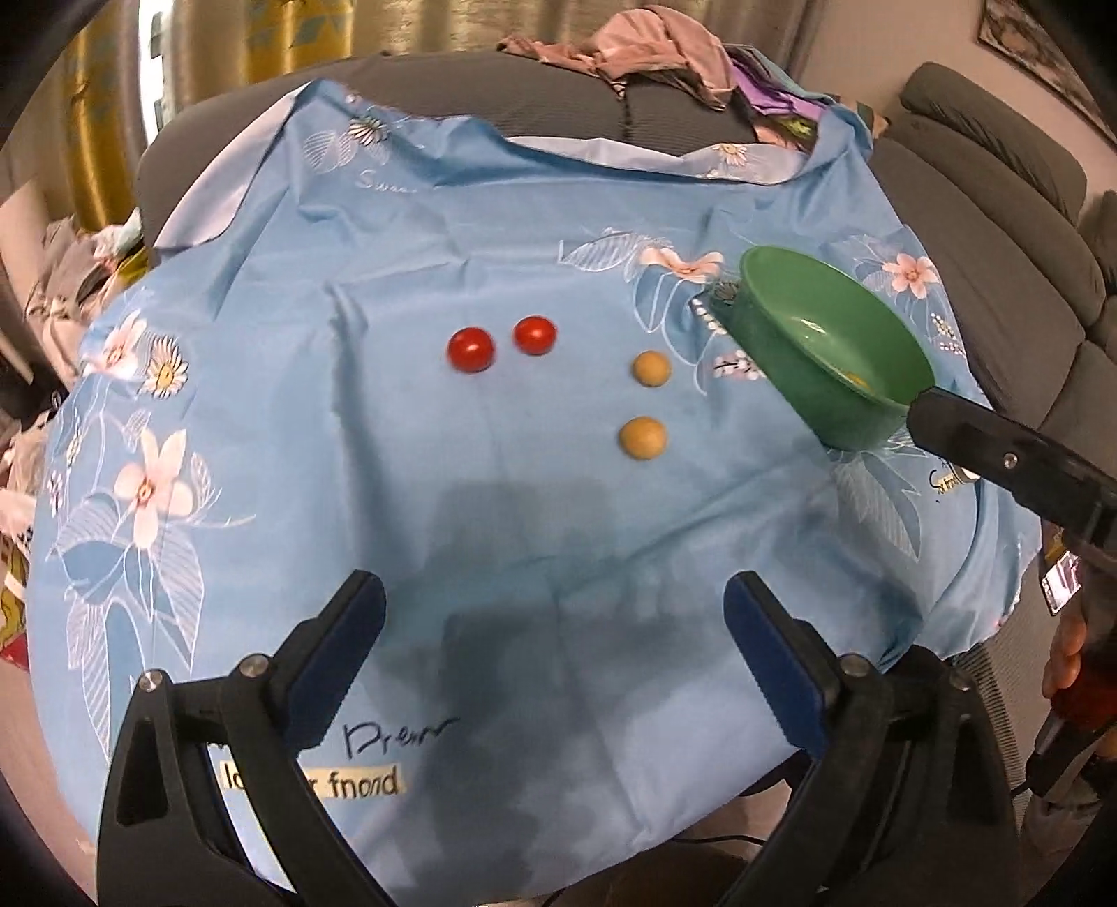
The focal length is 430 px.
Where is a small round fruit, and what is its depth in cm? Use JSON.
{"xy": [471, 351], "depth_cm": 27.2}
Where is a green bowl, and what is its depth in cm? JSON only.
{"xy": [831, 347], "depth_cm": 37.0}
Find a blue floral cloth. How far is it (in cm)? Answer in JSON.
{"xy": [269, 426], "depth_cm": 22.9}
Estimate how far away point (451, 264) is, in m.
0.315
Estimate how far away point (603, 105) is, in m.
0.506
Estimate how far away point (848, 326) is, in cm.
35.7
